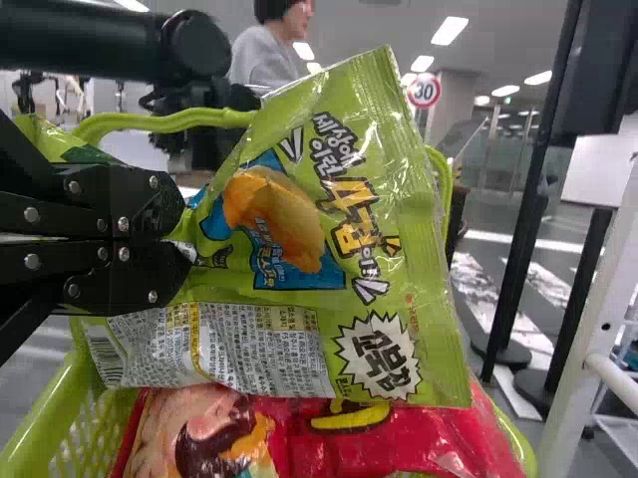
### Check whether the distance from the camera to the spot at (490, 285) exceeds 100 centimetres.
Yep

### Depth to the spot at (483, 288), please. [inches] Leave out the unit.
125.4

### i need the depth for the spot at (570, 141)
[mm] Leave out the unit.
1532

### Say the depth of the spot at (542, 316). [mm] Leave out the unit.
2680

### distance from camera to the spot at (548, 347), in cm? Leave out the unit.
225.6

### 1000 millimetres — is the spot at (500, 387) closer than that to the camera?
Nope

